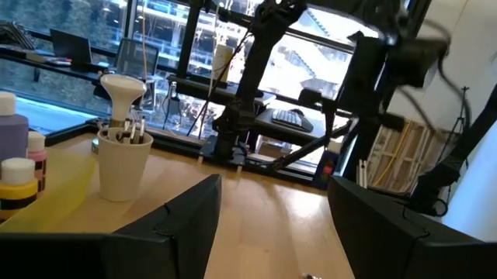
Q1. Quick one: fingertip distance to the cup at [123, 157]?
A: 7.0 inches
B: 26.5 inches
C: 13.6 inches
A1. C

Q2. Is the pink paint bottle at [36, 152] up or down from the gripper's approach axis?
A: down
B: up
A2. A

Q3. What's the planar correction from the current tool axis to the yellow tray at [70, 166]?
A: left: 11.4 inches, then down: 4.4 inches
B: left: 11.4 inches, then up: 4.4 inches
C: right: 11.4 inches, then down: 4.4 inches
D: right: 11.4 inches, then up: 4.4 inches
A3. A

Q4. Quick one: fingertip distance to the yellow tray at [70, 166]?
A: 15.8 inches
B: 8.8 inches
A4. A

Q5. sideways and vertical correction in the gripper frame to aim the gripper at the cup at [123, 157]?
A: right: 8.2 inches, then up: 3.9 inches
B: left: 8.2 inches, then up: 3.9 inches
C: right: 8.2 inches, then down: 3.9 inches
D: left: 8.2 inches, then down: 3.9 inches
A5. D

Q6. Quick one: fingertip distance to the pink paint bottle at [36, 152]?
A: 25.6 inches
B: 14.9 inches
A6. B

